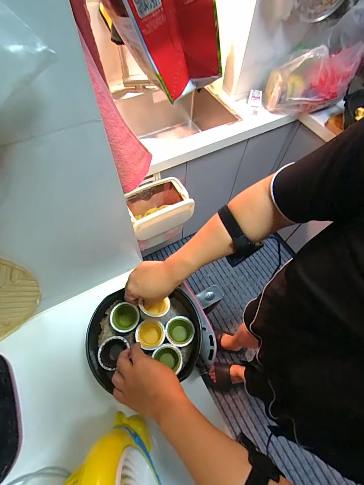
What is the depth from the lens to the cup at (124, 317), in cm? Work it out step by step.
Edges: (124, 301), (124, 333)
True span across the view: about 7.3 cm
Apparent span = 333 - 301 = 32 px
Focal length: about 230 px
Distance = focal length * true span / apparent span = 230 * 7.3 / 32 = 52.5 cm
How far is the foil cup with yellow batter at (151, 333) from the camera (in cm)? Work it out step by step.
Edges: (150, 319), (150, 350)
True span across the view: about 7.1 cm
Apparent span = 350 - 319 = 31 px
Distance = focal length * true span / apparent span = 230 * 7.1 / 31 = 52.7 cm
